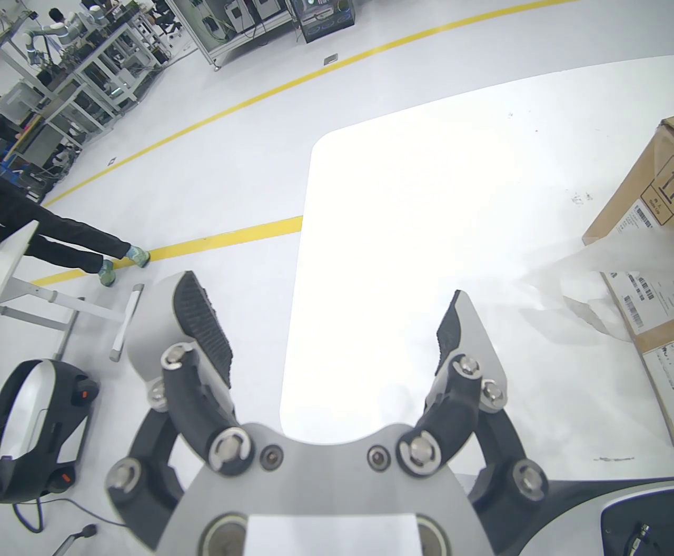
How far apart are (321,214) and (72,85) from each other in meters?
5.323

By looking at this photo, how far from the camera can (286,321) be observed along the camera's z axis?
1091 mm

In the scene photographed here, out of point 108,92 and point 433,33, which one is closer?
point 433,33

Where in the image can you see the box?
(632, 221)

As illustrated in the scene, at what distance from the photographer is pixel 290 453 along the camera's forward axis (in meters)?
0.061

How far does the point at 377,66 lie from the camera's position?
1662mm

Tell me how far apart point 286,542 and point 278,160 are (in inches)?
70.30

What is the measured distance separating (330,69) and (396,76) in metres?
0.608

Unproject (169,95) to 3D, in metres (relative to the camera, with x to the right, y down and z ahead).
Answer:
(-2.010, -2.348, 3.011)

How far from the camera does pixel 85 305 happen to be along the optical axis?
125.0 cm

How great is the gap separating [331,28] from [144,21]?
3839 mm

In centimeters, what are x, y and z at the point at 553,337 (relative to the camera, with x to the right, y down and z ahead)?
(24.6, 6.1, 26.3)

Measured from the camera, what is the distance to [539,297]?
28.3 centimetres

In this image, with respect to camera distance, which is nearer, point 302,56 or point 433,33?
point 433,33

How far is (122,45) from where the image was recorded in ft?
10.981

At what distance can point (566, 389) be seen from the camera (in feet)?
0.787

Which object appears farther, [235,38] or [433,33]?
[235,38]

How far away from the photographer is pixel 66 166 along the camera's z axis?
3430 millimetres
